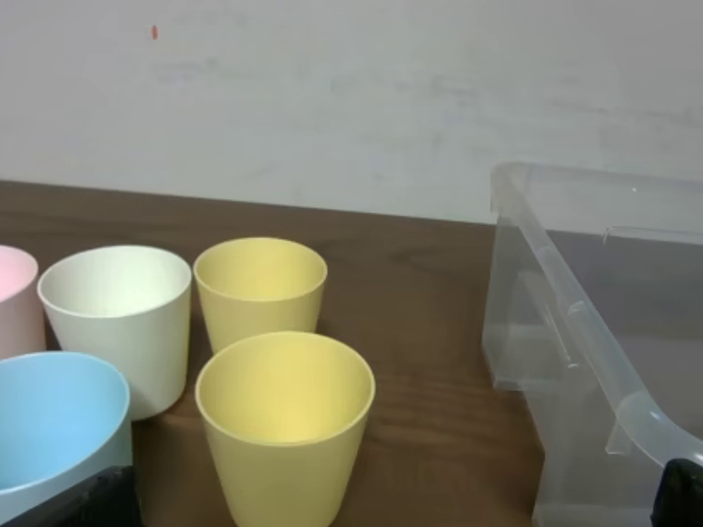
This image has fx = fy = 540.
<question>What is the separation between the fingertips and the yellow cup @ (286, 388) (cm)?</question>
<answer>18.5 cm</answer>
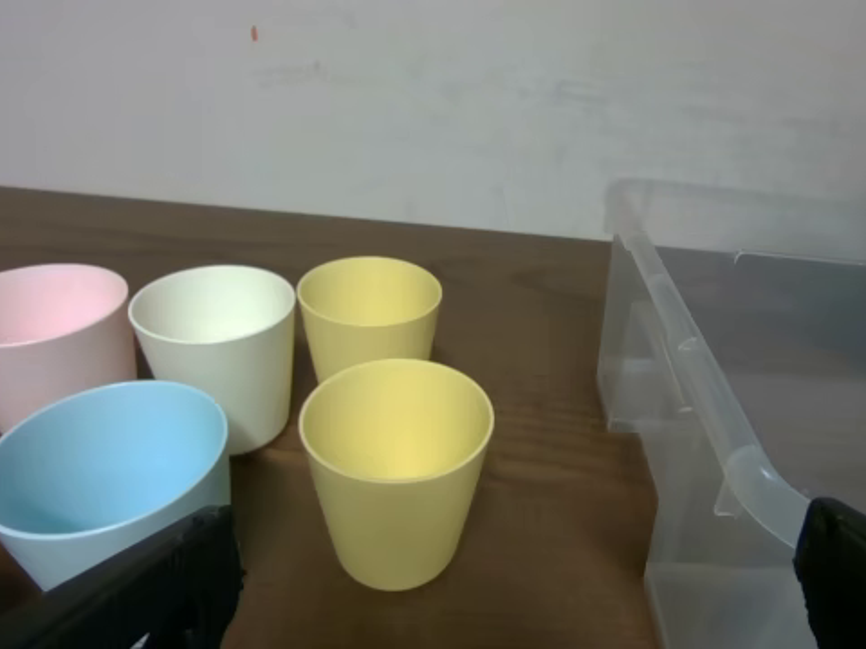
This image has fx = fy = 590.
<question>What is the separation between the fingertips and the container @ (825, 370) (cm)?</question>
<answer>41.7 cm</answer>
